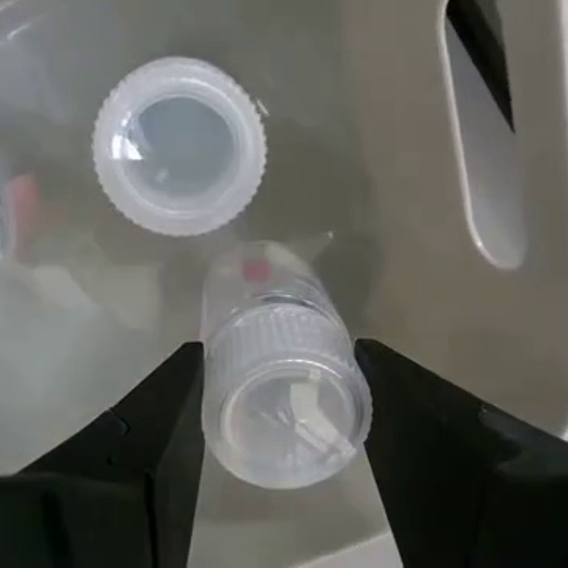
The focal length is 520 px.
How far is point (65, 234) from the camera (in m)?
0.155
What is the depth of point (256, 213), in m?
0.160
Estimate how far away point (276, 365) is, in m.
0.089
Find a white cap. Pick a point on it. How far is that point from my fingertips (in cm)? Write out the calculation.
Where the fingertips would meet: pixel (291, 366), depth ≈ 10.9 cm
White cap: pixel (283, 401), depth ≈ 9.0 cm
Ahead = object depth - fingertip depth = 9.0 - 10.9 = -1.9 cm
Right of the fingertips ≈ -0.3 cm
Down from the fingertips ≈ 0.3 cm
Straight-line distance = √(ahead² + right² + down²) = √((-1.9)² + (-0.3)² + 0.3²) = 1.9 cm
